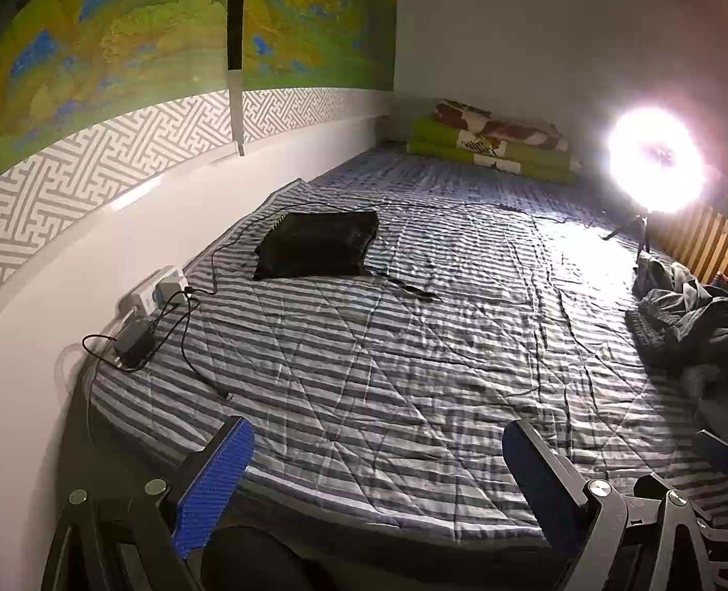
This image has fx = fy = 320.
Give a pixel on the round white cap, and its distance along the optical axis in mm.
not in frame
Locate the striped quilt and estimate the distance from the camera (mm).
(x=403, y=347), 447mm
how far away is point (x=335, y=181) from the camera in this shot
1183mm
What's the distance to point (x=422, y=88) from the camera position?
1700mm
